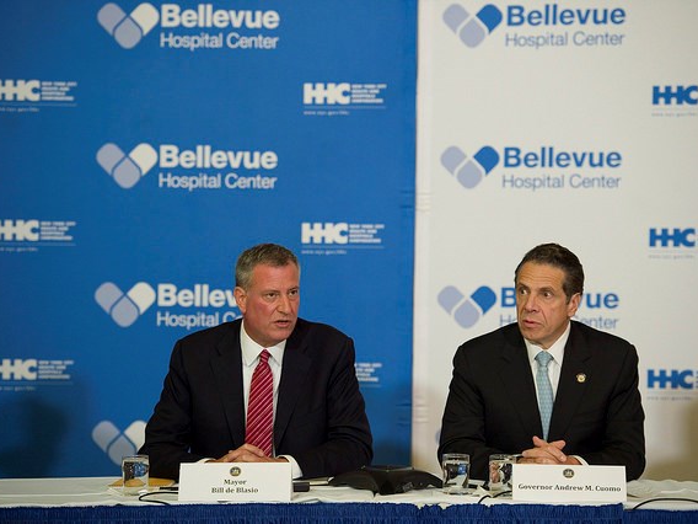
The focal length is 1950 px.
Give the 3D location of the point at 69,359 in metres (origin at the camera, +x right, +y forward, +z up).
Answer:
(-1.41, 9.87, -0.49)

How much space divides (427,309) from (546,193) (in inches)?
33.0

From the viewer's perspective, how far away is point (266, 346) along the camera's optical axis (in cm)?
721

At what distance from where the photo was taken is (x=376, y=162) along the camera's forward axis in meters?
9.86

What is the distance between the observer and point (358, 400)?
725 centimetres

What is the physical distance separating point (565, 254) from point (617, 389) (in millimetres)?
524

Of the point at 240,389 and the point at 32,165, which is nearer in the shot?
the point at 240,389

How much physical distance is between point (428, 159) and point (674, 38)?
4.51 ft

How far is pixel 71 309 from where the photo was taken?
9873 millimetres

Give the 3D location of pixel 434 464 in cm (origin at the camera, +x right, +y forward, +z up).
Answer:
(43, 984, -102)

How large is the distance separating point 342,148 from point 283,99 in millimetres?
396

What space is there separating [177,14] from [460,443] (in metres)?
3.83

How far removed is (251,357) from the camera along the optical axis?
718cm

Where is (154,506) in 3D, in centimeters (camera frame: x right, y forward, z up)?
(-51, 508, -63)

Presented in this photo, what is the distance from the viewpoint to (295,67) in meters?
9.92

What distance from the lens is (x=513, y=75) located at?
9888 millimetres

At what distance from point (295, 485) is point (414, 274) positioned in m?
4.28

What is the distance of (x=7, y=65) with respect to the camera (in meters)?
9.94

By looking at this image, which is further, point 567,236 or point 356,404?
point 567,236

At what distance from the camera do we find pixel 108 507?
16.6ft

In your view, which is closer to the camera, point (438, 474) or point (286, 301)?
point (286, 301)
